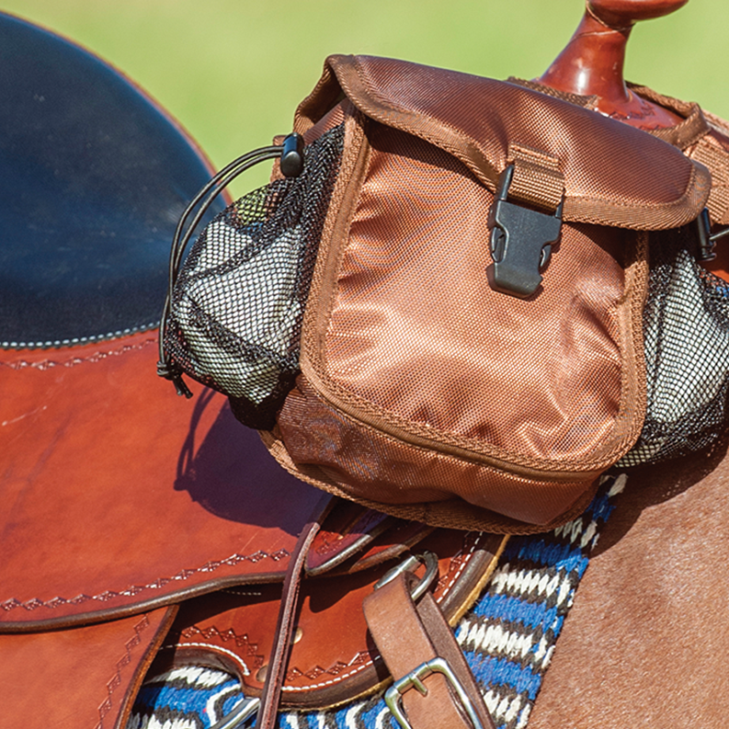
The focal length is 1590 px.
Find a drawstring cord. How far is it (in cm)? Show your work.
Pixel: (190, 226)
Edges: (155, 371), (288, 135)
Span in the image = sqrt((288 - 155)**2 + (371 - 135)**2) = 271 px
Real span ~ 15.8 cm
Distance from the camera = focal length * real span / span in the image = 1590 * 15.8 / 271 = 92.7 cm
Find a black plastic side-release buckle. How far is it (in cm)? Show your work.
Pixel: (519, 241)
Edges: (513, 164), (520, 295)
Span in the image = sqrt((520 - 513)**2 + (295 - 164)**2) = 131 px
Real span ~ 6.9 cm
Distance from the camera = focal length * real span / span in the image = 1590 * 6.9 / 131 = 83.7 cm
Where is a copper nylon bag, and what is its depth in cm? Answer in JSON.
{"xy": [461, 299], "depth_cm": 83.3}
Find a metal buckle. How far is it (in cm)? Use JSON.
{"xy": [466, 709], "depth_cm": 87.1}
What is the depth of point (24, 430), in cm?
107.7
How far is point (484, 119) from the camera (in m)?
0.850
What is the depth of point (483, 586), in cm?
91.6
